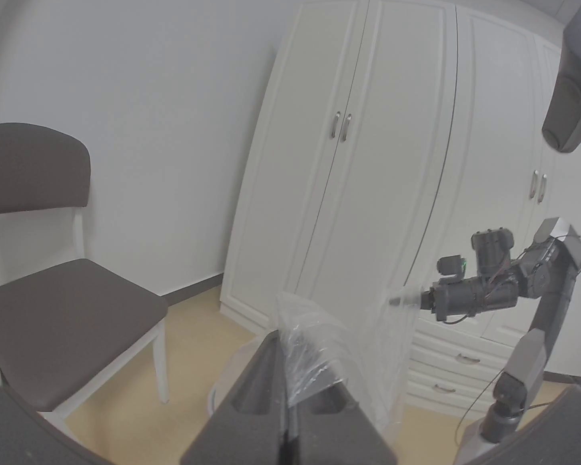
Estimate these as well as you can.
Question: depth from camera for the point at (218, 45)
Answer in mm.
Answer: 714 mm.

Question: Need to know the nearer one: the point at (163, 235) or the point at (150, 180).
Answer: The point at (150, 180).

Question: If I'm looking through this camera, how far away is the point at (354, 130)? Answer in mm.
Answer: 710 mm.

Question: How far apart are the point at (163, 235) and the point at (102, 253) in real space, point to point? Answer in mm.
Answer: 291 mm.

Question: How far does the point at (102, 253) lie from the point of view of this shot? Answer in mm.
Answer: 616 mm.

